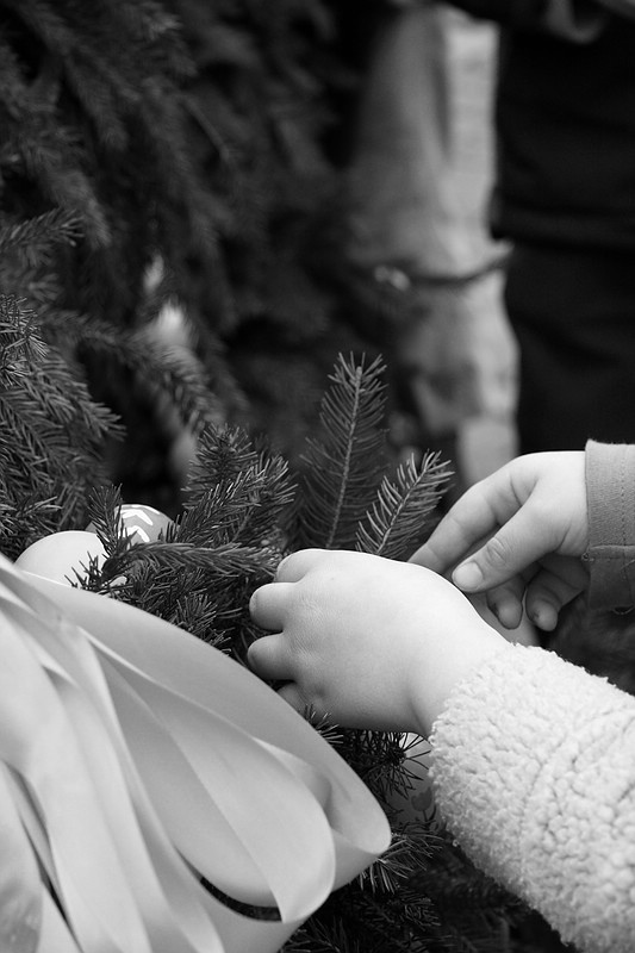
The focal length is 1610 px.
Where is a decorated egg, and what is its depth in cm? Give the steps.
Location: (416, 786)
Edges: (414, 735), (419, 821)
Size in pixels = √((419 - 414)² + (821 - 735)²) = 86 px
Actual size ≈ 3.1 cm
Distance = focal length × actual size / size in pixels = 1610 × 3.1 / 86 = 58.0 cm
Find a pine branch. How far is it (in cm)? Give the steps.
Location: (343, 456)
Edges: (324, 547), (362, 361)
Size in pixels = √((362 - 324)² + (547 - 361)²) = 190 px
Actual size ≈ 7.4 cm
Distance = focal length × actual size / size in pixels = 1610 × 7.4 / 190 = 62.7 cm
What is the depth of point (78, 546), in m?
0.545
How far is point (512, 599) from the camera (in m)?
0.628
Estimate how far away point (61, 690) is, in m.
0.481
